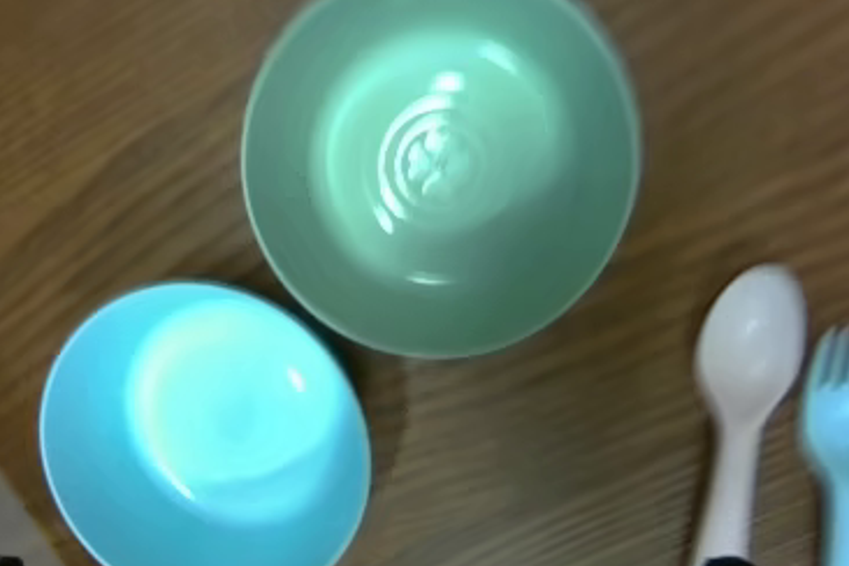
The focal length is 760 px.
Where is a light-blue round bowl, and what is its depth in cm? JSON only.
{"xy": [200, 421], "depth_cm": 30.9}
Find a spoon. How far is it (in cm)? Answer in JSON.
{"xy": [752, 339], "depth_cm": 25.7}
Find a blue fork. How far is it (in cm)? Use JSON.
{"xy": [845, 411], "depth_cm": 25.9}
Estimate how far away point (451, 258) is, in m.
0.280
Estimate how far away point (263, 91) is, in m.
0.236
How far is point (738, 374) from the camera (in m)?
0.260
